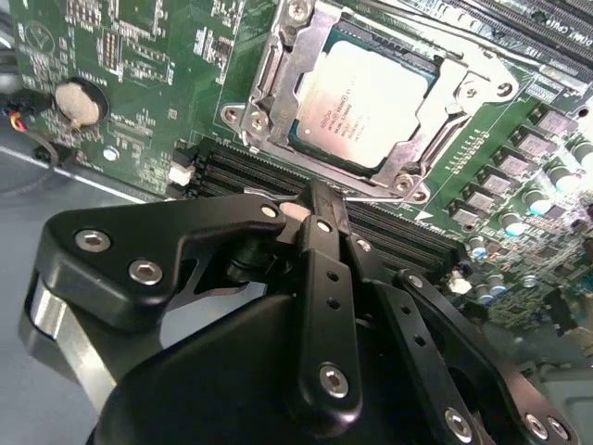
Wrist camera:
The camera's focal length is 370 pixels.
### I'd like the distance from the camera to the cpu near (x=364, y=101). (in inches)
Its depth is about 5.6 inches.

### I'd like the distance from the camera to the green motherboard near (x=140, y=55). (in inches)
Its depth is about 6.0 inches.

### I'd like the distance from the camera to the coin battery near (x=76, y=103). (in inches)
Its depth is about 6.5 inches.

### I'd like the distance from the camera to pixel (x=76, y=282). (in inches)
Its depth is about 2.6 inches.

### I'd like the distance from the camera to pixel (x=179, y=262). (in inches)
Its depth is about 3.0 inches.

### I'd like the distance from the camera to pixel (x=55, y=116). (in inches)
Its depth is about 7.0 inches.

